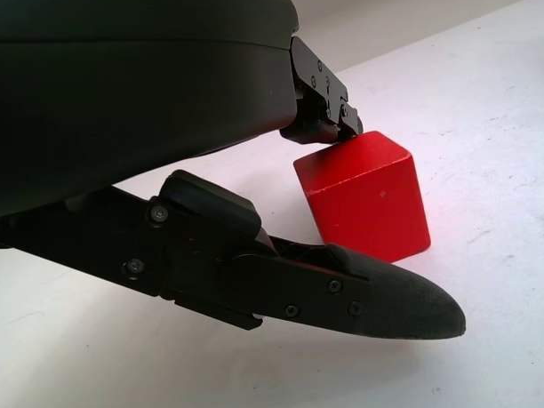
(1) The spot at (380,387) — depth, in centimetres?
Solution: 12.0 cm
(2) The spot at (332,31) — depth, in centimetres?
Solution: 48.3 cm
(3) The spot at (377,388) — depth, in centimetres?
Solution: 12.0 cm
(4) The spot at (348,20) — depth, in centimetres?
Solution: 47.1 cm
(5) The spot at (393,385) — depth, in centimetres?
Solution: 11.9 cm
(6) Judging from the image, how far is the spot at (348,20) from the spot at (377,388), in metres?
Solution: 0.476 m
